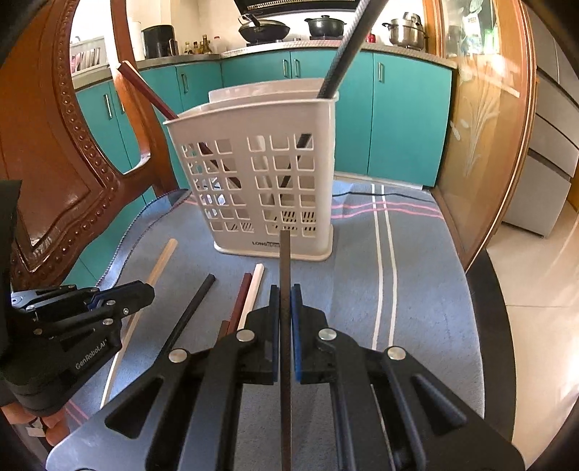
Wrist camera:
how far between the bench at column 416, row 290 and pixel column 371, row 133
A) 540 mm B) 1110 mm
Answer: B
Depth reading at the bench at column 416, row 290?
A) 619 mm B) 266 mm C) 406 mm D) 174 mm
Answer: D
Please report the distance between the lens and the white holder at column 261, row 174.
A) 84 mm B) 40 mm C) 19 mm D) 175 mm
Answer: D
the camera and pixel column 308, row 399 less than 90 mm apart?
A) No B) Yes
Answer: A
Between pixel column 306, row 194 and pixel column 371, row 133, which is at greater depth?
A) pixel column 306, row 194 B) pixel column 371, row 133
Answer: B
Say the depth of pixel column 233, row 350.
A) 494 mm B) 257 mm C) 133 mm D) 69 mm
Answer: D
